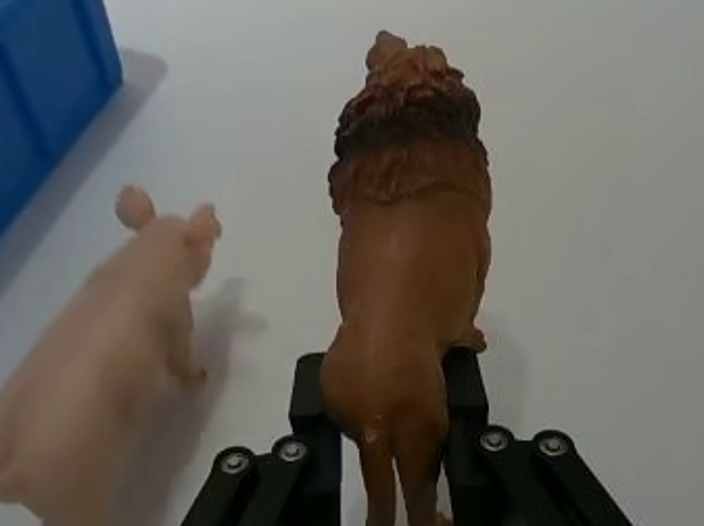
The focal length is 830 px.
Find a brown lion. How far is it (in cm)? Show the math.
Pixel: (412, 195)
Endpoints: (337, 287), (481, 292)
Apparent span = sqrt((481 - 337)^2 + (292 - 287)^2) = 144 px
True span ≈ 2.9 cm
Distance from the camera = focal length * true span / apparent span = 830 * 2.9 / 144 = 16.7 cm
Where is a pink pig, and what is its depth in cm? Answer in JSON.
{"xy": [59, 431], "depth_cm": 17.1}
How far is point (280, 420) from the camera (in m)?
0.23
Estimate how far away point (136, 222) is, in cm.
23.1
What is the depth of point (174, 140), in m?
0.32
